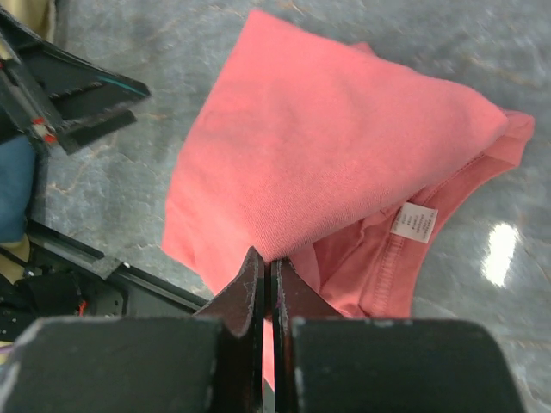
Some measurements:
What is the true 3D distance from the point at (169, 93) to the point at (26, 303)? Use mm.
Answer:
284 millimetres
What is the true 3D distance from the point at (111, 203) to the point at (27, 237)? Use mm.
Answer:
197 millimetres
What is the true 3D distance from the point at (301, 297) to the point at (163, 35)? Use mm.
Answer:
378 millimetres
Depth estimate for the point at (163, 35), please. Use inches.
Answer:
14.6 inches
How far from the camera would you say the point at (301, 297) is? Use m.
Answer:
0.089 metres
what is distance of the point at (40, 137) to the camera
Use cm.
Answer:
26.0 centimetres
